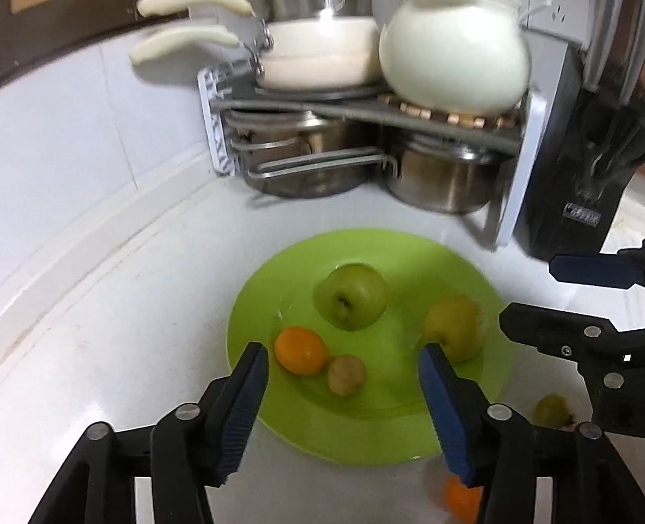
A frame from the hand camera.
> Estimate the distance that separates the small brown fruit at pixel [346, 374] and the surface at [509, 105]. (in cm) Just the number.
27.8
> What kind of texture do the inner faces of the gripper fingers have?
Fine parallel ridges
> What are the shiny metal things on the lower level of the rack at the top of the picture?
They are stainless steel cooking pots.
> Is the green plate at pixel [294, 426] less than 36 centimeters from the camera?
Yes.
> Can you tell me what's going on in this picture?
Black gripper fingers reach in over a white kitchen counter with a green plate of fruit, more fruit lying beside it, and a rack of pots behind.
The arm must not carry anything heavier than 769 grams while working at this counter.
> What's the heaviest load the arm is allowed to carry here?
The arm may carry at most 769 grams.
